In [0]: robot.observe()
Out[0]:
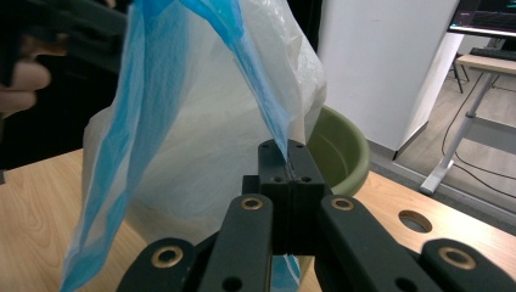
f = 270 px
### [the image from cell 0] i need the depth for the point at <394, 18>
1.51 meters

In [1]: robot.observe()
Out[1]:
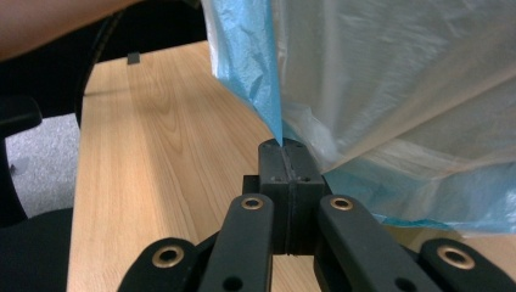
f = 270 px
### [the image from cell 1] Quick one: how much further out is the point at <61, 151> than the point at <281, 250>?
1.19 meters

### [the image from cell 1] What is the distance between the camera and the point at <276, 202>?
0.08 meters

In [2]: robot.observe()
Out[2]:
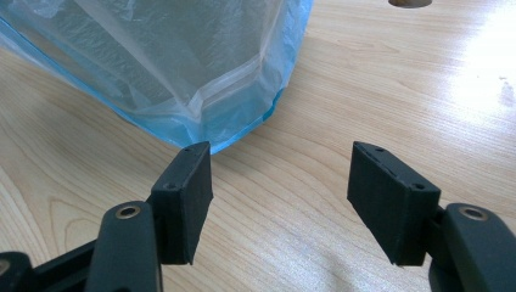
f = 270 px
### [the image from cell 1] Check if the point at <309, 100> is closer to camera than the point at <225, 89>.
yes

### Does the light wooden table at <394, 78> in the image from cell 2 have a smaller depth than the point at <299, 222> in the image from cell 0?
no

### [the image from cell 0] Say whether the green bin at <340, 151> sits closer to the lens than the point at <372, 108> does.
yes

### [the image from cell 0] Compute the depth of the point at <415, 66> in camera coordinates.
1.53 meters

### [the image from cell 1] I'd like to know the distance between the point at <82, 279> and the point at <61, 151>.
1.38 meters

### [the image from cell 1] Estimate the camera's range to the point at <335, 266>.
0.07 meters

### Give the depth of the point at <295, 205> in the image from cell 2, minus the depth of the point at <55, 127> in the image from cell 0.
-0.87 meters

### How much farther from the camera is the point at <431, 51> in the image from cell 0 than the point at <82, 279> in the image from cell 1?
1.29 meters

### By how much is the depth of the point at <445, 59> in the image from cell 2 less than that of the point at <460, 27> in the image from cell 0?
1.15 meters

